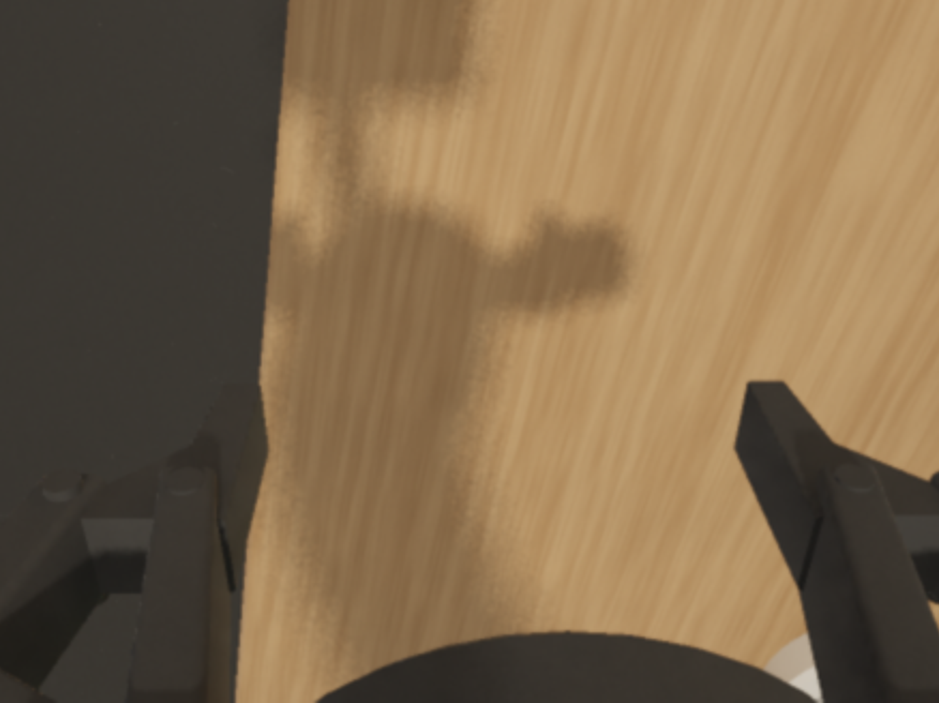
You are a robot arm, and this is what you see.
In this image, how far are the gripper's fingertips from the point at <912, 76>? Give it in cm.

23.1

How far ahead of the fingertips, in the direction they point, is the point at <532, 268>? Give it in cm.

18.5

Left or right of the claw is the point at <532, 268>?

right

